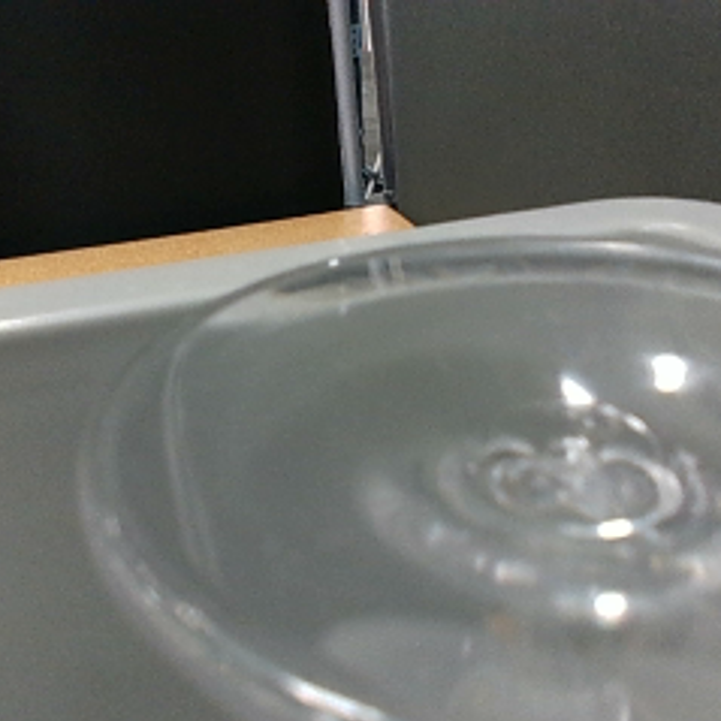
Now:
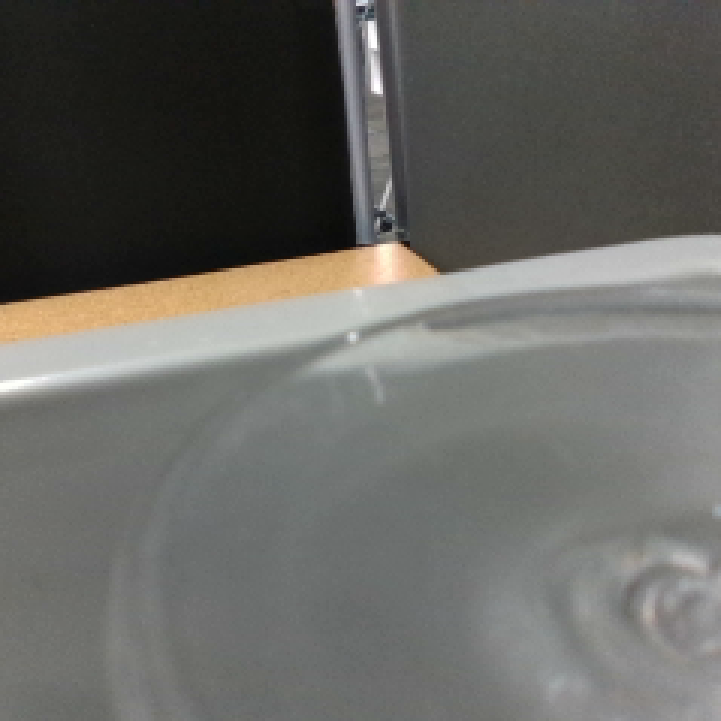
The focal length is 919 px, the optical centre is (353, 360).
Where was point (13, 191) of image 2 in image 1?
[5, 149]
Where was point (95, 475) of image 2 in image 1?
[78, 403]
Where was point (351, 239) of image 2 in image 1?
[340, 202]
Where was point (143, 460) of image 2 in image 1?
[121, 391]
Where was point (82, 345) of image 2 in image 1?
[67, 289]
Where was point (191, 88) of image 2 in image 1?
[182, 48]
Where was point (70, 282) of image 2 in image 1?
[62, 239]
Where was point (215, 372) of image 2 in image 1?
[186, 314]
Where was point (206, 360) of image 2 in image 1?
[177, 303]
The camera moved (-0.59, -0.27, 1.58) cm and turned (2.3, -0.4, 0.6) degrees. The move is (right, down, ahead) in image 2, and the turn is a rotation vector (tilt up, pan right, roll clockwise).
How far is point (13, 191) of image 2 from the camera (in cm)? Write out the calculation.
Match in image 1: (5, 149)
Lens distortion: small
Corrected for the turn = (5, 149) rotated by (-2.3, 0.4, -0.6) degrees = (13, 192)
Shift in y = 192 − 191 = 1 px, too small to triangulate
Estimated depth ≈ 69.6 cm
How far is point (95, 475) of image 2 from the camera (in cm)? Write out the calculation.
Match in image 1: (78, 403)
Lens distortion: small
Corrected for the turn = (78, 403) rotated by (-2.3, 0.4, -0.6) degrees = (85, 443)
Shift in y = 443 − 475 = -32 px
Pixels from centre = 443 − 360 = 83 px
Depth = (focal length × move down − pixels from centre × move ahead) ÷ shift = (919 × (-0.27) − 83 × 1.58) ÷ (-32) = (-248.13 − 131.14) ÷ (-32) = -379.27 ÷ (-32) = 11.9 cm
